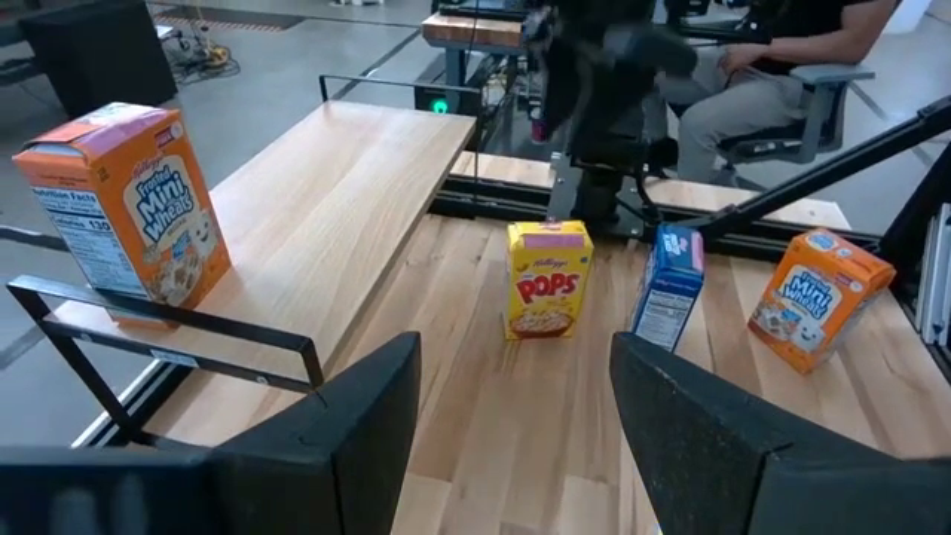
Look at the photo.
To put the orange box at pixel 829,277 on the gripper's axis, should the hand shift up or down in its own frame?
Down.
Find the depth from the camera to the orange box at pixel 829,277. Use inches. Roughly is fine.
Roughly 17 inches.
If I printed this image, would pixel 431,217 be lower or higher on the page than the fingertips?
Higher.
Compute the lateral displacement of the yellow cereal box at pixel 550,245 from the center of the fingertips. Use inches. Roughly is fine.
2 inches to the right.
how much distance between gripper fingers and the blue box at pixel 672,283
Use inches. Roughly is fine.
Roughly 13 inches.
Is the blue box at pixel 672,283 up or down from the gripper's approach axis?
Down.
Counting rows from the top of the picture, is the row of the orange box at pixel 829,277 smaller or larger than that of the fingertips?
Smaller.
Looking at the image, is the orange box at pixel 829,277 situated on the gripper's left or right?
Right.
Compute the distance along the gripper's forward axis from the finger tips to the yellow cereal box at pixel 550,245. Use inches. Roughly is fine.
Roughly 12 inches.
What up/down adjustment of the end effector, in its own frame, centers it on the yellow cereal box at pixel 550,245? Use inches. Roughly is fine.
3 inches down.
